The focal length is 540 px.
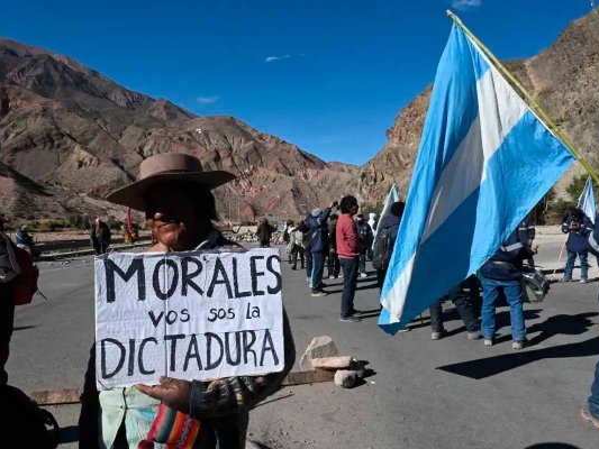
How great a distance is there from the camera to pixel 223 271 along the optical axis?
218cm

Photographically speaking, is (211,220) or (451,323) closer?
(211,220)

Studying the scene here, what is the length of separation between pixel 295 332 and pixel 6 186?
267 ft

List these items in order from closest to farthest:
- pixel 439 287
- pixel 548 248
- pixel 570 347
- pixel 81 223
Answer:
pixel 439 287 → pixel 570 347 → pixel 548 248 → pixel 81 223

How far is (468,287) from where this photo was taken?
1026 cm

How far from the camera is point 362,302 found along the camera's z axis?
11.0m

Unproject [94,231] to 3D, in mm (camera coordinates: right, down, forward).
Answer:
(-9214, 329, 24525)

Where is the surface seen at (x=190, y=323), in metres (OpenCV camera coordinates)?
(-0.43, 0.39, 2.15)

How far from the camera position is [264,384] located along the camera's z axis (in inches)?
85.1

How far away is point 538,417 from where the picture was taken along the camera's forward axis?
186 inches

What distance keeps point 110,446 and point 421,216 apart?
3.62 meters

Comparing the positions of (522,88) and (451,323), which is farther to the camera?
(451,323)

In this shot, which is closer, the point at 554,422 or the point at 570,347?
the point at 554,422

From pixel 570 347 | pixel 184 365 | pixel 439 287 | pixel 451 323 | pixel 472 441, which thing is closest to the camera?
pixel 184 365

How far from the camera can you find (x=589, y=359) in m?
6.36

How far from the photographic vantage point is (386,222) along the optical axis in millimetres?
8920

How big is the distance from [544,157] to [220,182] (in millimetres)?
3641

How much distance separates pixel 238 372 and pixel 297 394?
3.47 m

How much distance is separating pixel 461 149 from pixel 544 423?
252 centimetres

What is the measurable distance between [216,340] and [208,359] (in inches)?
3.1

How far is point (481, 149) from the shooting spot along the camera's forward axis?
522 centimetres

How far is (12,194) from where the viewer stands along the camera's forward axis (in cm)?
7660

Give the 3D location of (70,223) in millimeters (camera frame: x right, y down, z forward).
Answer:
(-28411, -69, 67467)
